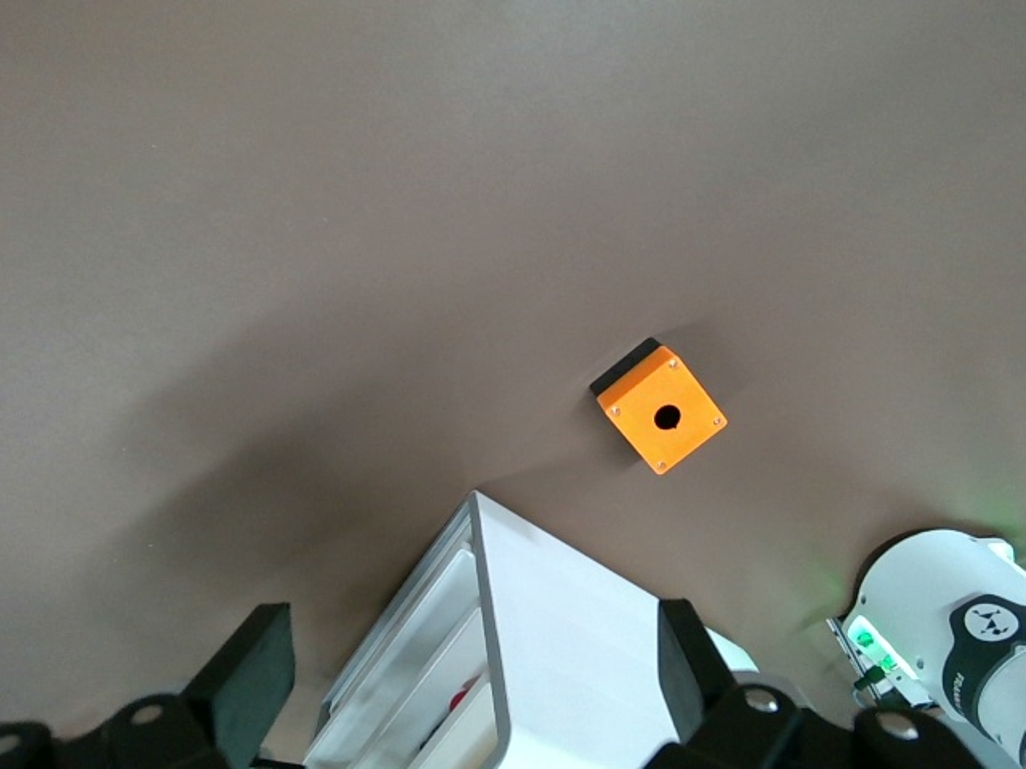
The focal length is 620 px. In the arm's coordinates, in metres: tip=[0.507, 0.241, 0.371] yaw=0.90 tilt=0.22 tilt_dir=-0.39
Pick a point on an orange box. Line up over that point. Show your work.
Orange box: at (650, 396)
Spot straight below the gripper: (471, 316)
Error right in the picture ≈ 0.138 m
Error up in the picture ≈ -0.054 m
Picture right, in the arm's axes = (cos(yaw), sin(yaw)) = (cos(0.90), sin(0.90)) = (0.622, 0.783)
Picture up, in the arm's axes = (-sin(yaw), cos(yaw)) = (-0.783, 0.622)
Move = error right × picture right + error up × picture up = 0.138 × (0.622, 0.783) + (-0.054) × (-0.783, 0.622) = (0.128, 0.074) m
Target = tip + move = (0.507, 0.241) + (0.128, 0.074) = (0.635, 0.315) m
Length of the move = √(0.128² + 0.074²) = 0.148 m
Lined up to begin with (within 0.02 m)? 0.148 ≥ 0.02, so no
